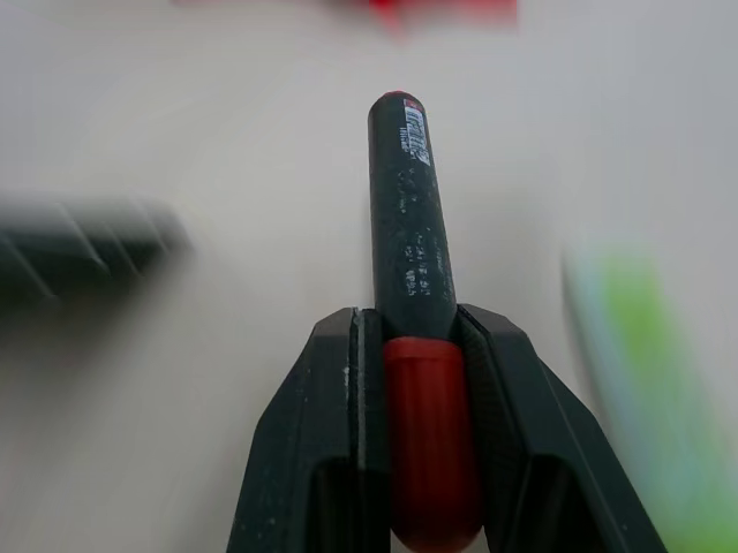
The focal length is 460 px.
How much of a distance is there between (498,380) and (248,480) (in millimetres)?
37

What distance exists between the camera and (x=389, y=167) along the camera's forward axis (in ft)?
0.365

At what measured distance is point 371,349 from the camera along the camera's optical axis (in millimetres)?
76

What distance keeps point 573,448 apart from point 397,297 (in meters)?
0.042

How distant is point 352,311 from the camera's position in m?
0.089

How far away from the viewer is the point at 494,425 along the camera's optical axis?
6.5cm

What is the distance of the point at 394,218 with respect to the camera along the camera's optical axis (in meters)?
0.102

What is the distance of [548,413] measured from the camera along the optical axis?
0.201ft

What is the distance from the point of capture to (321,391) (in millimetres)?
65

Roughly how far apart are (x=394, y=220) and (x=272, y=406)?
5.2cm

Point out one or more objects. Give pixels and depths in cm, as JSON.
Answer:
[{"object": "red marker", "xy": [406, 219], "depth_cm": 10.1}]

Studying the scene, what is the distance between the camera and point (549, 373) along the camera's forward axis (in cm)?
7.2

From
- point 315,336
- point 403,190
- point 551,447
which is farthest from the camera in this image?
point 403,190

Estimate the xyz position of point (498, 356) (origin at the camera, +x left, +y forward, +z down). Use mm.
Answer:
(-21, 70, 12)

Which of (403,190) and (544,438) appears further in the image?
(403,190)

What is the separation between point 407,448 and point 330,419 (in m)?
0.016

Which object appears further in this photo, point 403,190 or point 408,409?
point 403,190

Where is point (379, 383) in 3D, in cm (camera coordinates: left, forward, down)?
(-0.3, 6.8, 1.6)
